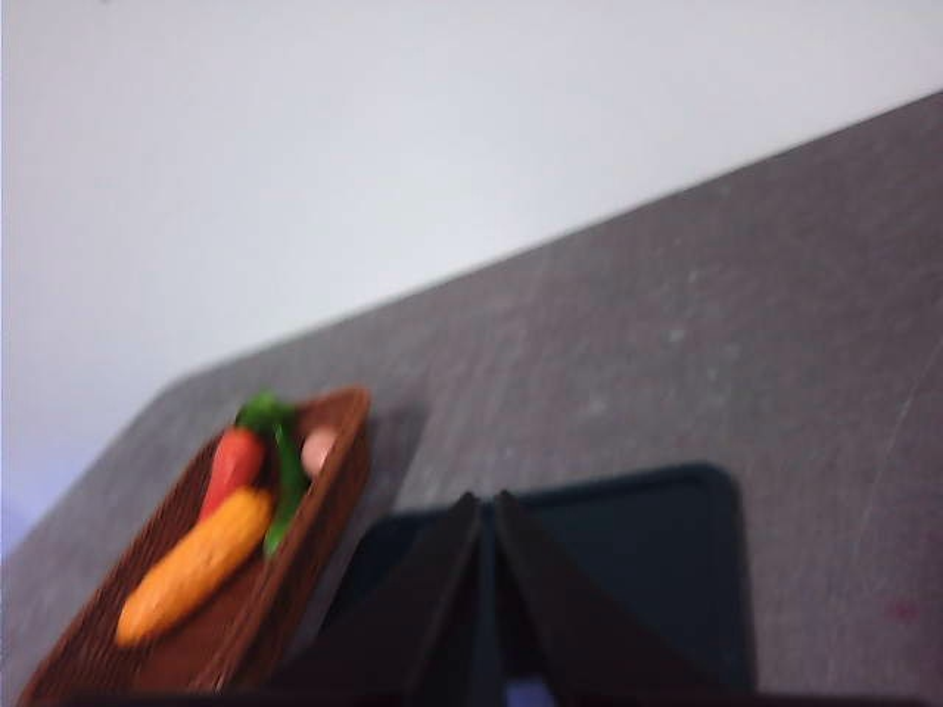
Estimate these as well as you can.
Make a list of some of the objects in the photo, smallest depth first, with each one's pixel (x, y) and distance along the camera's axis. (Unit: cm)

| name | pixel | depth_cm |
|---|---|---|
| dark tray | [666, 544] | 36.4 |
| brown tray | [239, 637] | 38.5 |
| orange toy carrot | [193, 569] | 49.7 |
| pink round toy | [317, 445] | 53.2 |
| red toy vegetable | [237, 458] | 55.3 |
| green toy vegetable | [264, 413] | 55.7 |

